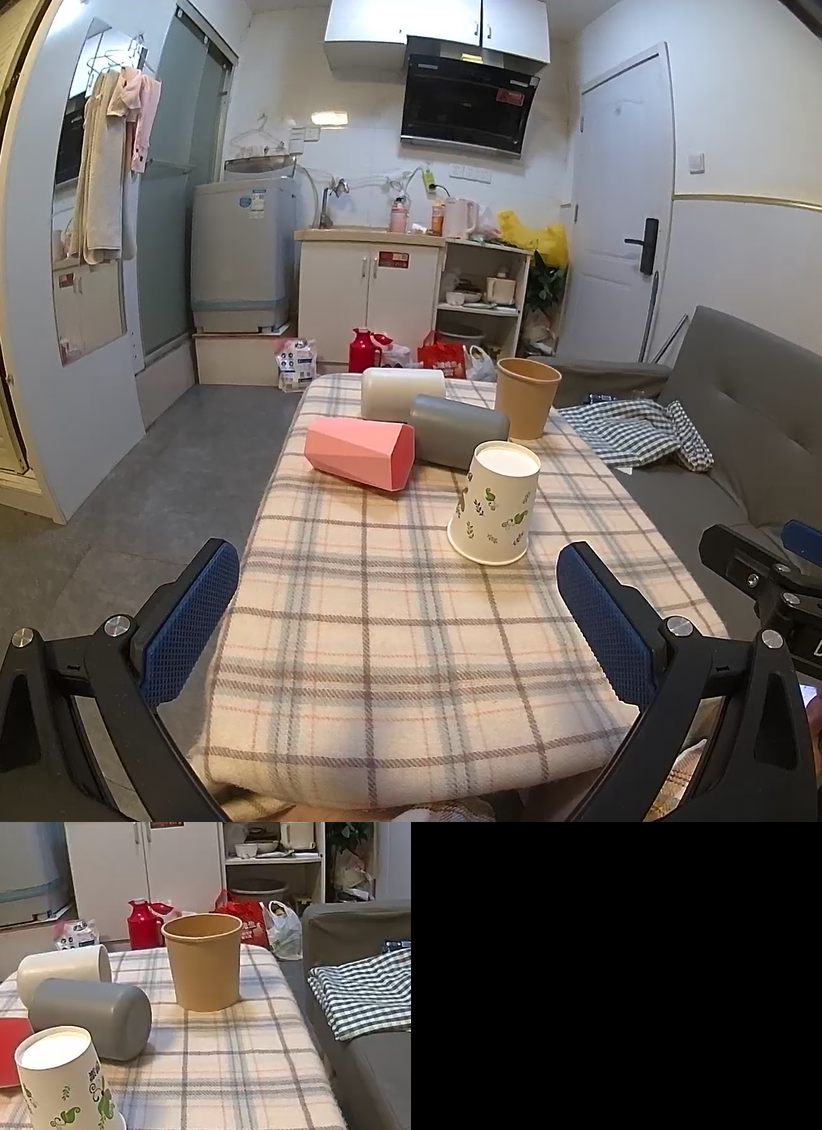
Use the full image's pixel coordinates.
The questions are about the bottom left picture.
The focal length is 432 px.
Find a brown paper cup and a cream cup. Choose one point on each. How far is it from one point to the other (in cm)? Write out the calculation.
Brown paper cup: at (200, 963), depth: about 43.9 cm
Cream cup: at (61, 967), depth: about 46.8 cm
Offset in the image plane: about 15.4 cm
Depth offset = 46.8 - 43.9 = 2.9 cm
Total distance = sqrt(offset in the image plane^2 + depth offset^2) = sqrt(15.4^2 + 2.9^2) = 15.7 cm
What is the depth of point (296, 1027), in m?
0.423
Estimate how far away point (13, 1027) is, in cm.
36.6
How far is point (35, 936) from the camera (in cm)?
194.8
